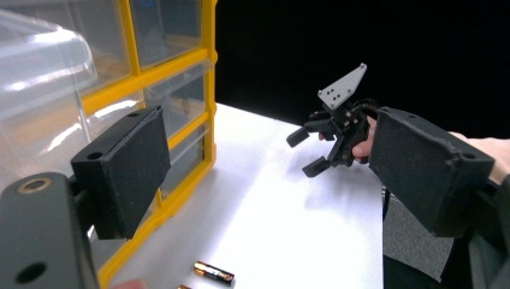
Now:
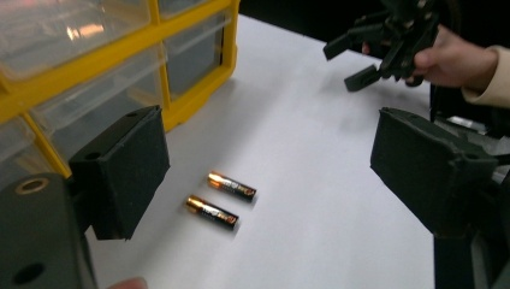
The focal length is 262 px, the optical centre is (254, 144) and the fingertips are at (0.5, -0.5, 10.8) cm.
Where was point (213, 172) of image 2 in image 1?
[198, 262]
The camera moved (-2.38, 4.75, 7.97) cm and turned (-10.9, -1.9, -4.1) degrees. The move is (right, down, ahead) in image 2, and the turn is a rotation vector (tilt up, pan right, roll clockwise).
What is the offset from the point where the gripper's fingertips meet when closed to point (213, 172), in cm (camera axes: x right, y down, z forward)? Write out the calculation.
Match in image 1: (198, 262)
Lens distortion: small
Without the rotation = (198, 262) rotated by (10.9, 1.9, 4.1) degrees = (204, 202)
Parallax in y = 202 − 172 = 30 px
Pixels from centre = 202 − 144 = 58 px
Depth = (focal length × move down − pixels from centre × move ahead) ÷ parallax = (262 × 4.75 − 58 × 7.97) ÷ 30 = (1244.5 − 462.26) ÷ 30 = 782.24 ÷ 30 = 26.1 cm
Right of the camera = (x − centre x) × depth ÷ focal length = (213 − 254) × 26.1 ÷ 262 = -4.1 cm
Down from the camera = (y − centre y) × depth ÷ focal length = (172 − 144) × 26.1 ÷ 262 = 2.8 cm
Offset = (right, down, depth) − fingertips = (-4.1, 2.8, 26.1) − (0.5, -0.5, 10.8) = (-4.6, 3.3, 15.3) cm
Between the fingers? no
